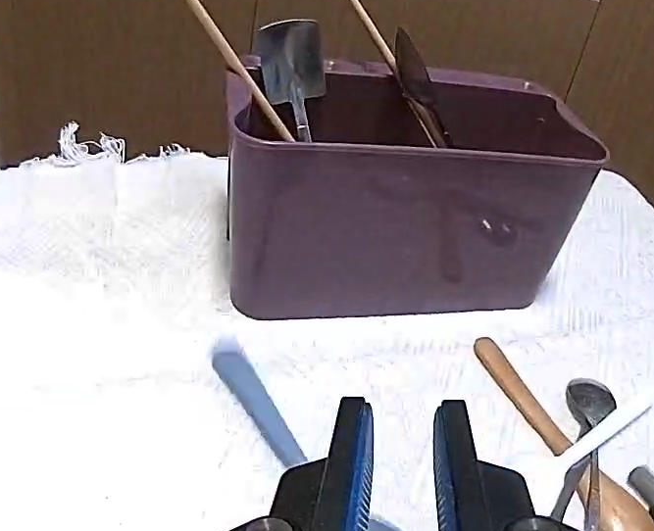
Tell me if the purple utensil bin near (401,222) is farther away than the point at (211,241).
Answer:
no
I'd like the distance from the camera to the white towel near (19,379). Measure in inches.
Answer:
10.1 inches
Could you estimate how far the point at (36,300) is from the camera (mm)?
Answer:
295 millimeters
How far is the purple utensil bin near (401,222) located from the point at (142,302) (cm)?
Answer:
13.9 centimeters
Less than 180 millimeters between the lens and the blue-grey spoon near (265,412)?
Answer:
no
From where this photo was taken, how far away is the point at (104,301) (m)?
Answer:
0.302 meters
